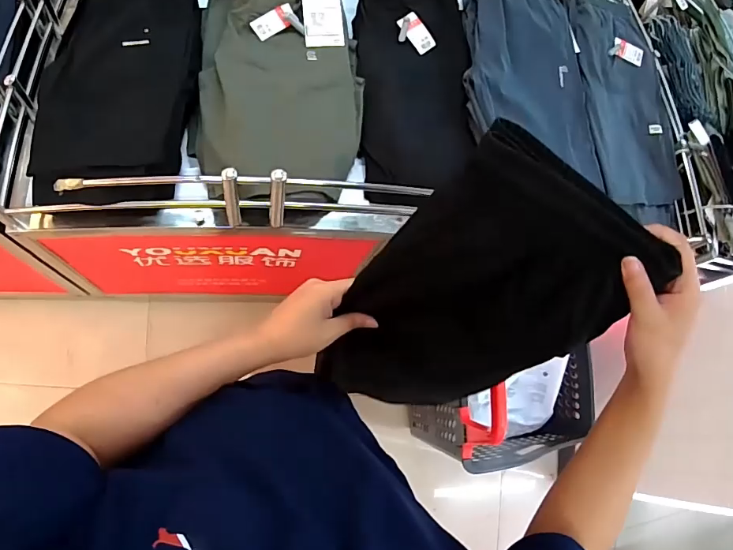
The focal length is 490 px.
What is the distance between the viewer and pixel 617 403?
38.2 cm

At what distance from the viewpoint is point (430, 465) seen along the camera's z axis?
1.59 meters

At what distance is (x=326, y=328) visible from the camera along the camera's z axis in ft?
1.65

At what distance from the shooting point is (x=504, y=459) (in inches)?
40.59

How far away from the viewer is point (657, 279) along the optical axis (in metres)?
0.33

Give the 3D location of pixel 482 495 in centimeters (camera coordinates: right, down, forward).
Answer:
(42.4, 74.6, 152.6)

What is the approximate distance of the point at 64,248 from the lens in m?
0.89

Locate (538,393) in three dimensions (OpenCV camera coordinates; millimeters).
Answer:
(446, 287, 1159)

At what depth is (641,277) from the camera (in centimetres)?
32.8

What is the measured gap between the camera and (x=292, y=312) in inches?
19.05

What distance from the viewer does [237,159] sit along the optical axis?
75.1cm
